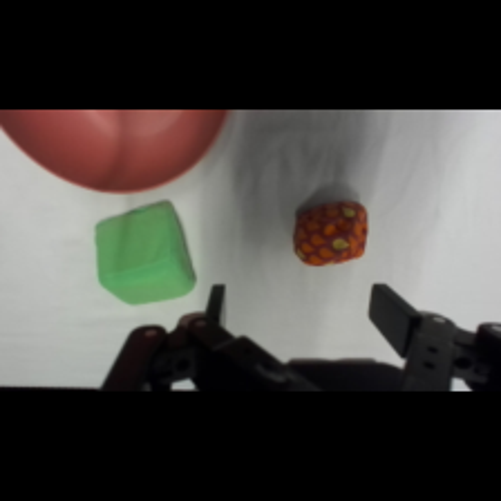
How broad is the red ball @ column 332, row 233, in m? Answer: approx. 0.063 metres
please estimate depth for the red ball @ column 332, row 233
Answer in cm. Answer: approx. 23.4 centimetres
